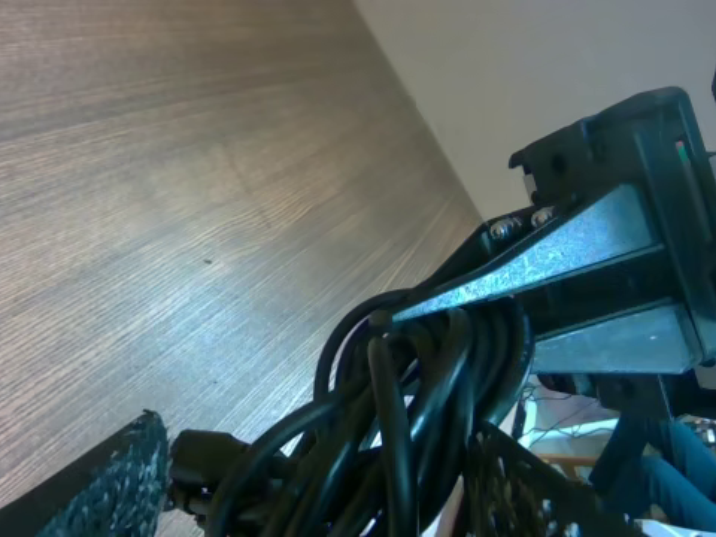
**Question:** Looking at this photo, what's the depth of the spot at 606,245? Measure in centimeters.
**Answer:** About 13.8 cm from the camera.

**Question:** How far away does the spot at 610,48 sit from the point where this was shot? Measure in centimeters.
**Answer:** It's roughly 69.1 cm from the lens.

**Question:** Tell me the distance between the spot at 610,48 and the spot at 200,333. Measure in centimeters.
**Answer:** About 67.4 cm.

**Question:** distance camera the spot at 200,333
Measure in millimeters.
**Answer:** Somewhere near 352 mm.

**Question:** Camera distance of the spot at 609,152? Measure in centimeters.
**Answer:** That's 15.1 cm.

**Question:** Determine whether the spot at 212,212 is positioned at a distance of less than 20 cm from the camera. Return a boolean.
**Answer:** False

